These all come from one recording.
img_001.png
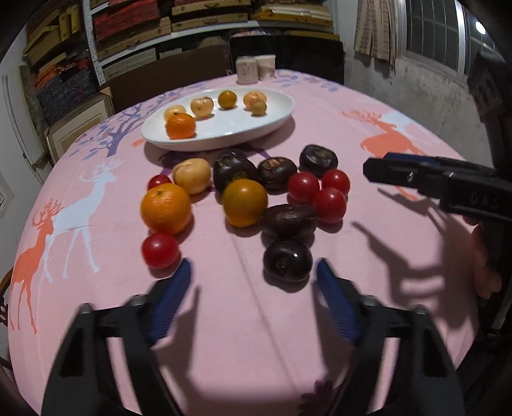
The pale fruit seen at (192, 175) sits 7.1 in from the camera.
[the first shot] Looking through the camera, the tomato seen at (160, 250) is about 5.2 in away.
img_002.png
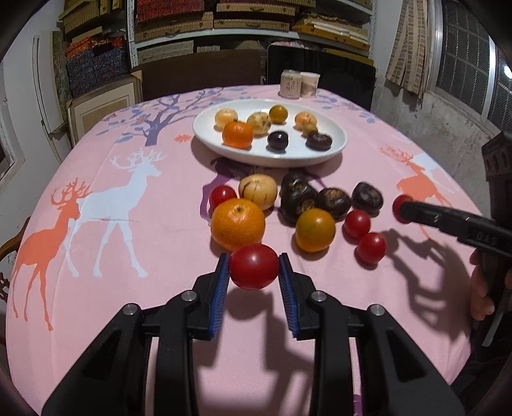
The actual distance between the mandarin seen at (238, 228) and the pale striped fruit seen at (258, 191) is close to 2.0 in.
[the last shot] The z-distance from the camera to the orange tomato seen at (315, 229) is 6.2 in.
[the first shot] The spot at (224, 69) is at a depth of 44.5 in.
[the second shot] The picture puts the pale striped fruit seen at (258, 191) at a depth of 7.4 in.
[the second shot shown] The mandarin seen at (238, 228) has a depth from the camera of 6.0 in.
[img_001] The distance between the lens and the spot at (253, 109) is 11.8 in.
